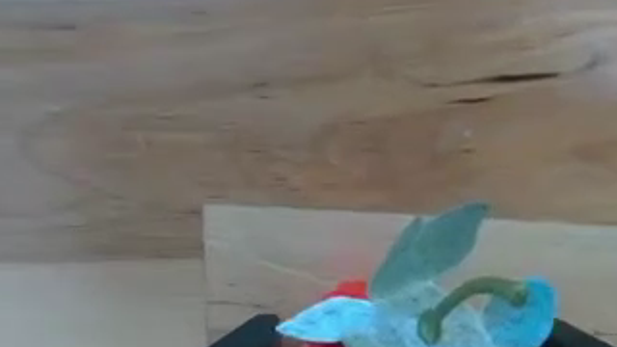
### Estimate how far from the lens the surface at (338,68) is. [centimetres] Roughly is fine. Digits only.
10

### Between the surface at (122,234) and the surface at (338,68), what's the distance in centimetres? Roughly is fine. Digits only.
5

### The surface at (315,232) — depth in centimetres? Roughly is fine. Digits only.
10

### depth from camera for the surface at (122,234)
[centimetres] Roughly is fine. Digits only.
11

### What's the range from the camera to the surface at (58,276) in centimetres? Roughly is fine. Digits only.
11

### Based on this photo, what's the distance between the surface at (315,232) and the surface at (396,114) in centimetres? Roughly is fine. Digits only.
2

